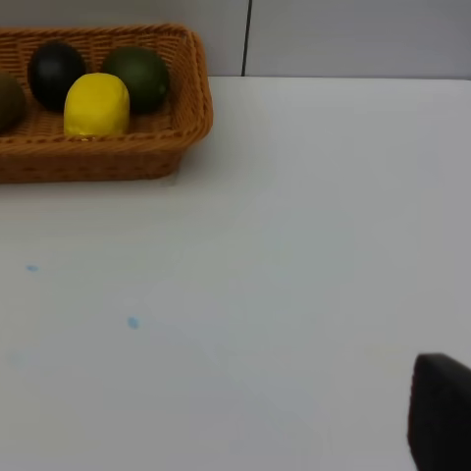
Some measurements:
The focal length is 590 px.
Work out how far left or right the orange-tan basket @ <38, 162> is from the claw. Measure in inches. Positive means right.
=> -4.4
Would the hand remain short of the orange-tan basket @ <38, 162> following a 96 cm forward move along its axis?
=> nope
